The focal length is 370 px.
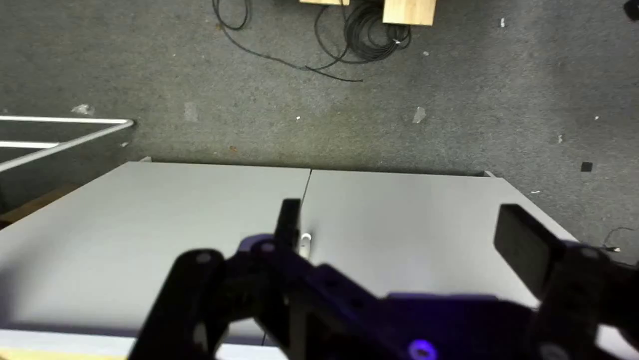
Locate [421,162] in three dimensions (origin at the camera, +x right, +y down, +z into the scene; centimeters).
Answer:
(37.3, -6.9, 138.0)

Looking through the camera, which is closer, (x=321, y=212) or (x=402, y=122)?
(x=321, y=212)

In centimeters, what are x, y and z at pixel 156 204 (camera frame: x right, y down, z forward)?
(-42.8, 6.1, 94.4)

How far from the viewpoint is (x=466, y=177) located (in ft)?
3.989

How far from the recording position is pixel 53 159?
4.781 feet

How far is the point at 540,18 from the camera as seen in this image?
1.213 metres

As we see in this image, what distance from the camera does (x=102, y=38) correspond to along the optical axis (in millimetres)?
1306

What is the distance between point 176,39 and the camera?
129.8 centimetres

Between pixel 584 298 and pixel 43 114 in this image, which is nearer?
pixel 584 298

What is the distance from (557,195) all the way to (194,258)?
159.8 centimetres

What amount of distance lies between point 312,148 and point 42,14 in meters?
1.060

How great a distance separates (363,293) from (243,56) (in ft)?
4.385

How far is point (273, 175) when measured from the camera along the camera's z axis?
1198 mm

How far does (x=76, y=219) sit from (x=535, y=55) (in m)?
1.449

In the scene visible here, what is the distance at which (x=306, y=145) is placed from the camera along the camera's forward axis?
4.555 ft

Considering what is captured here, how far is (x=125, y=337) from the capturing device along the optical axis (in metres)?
0.501

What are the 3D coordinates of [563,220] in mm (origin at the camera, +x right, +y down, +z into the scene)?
(943, 156, 1430)

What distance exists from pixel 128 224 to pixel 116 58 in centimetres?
79.5

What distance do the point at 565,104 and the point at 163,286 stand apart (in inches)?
60.19

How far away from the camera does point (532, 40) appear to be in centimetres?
123.5

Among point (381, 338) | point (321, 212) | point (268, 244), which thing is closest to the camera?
point (381, 338)

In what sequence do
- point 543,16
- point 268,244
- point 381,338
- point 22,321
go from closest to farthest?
point 381,338
point 268,244
point 22,321
point 543,16

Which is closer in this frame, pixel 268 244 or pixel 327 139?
pixel 268 244
